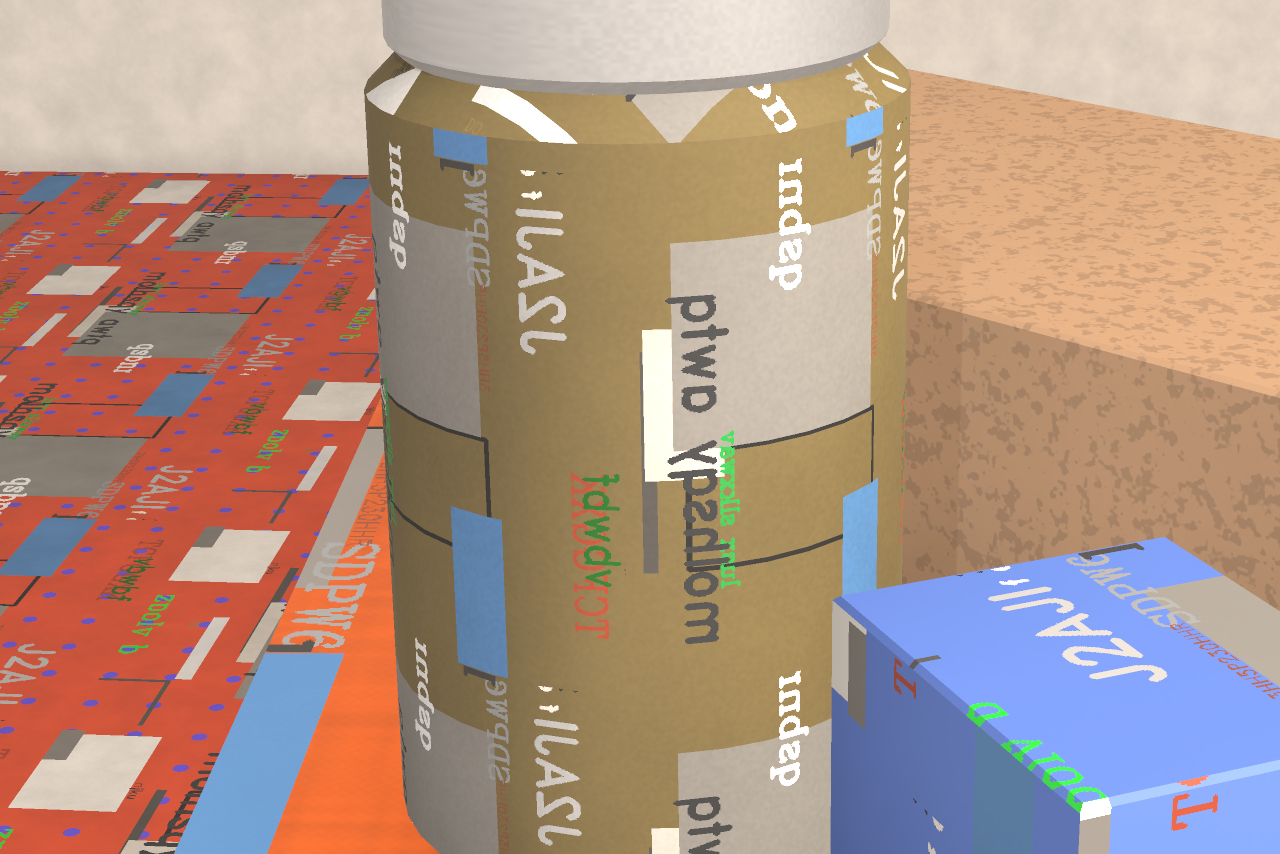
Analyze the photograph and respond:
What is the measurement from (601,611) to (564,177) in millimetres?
58

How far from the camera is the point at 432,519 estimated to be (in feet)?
1.138

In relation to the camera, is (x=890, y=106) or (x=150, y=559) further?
(x=150, y=559)

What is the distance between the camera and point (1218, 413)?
1.261 ft

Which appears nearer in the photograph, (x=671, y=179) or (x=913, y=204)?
(x=671, y=179)

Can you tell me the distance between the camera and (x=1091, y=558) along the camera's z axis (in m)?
0.352

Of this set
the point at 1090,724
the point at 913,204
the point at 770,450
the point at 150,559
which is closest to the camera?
the point at 1090,724

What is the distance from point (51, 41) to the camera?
3384mm

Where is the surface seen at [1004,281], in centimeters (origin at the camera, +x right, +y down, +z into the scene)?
(6.1, -2.4, 42.9)

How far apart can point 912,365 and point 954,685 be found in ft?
0.391

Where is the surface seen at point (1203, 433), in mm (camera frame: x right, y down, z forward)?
(84, 1, 387)

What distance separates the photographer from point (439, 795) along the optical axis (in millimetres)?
363

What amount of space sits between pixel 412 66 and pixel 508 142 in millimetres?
25

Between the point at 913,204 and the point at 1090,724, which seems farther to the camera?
the point at 913,204

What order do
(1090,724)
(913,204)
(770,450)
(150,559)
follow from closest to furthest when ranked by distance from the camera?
(1090,724) → (770,450) → (913,204) → (150,559)

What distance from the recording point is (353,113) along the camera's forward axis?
11.061ft

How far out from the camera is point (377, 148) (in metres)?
0.340

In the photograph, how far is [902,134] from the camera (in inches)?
13.41

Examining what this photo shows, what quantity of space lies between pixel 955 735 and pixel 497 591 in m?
0.066

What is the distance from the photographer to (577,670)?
34.1 cm

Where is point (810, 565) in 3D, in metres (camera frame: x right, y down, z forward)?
(0.023, 0.018, 0.342)

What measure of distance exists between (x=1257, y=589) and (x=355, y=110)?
10.006ft

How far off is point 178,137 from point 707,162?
10.409 ft
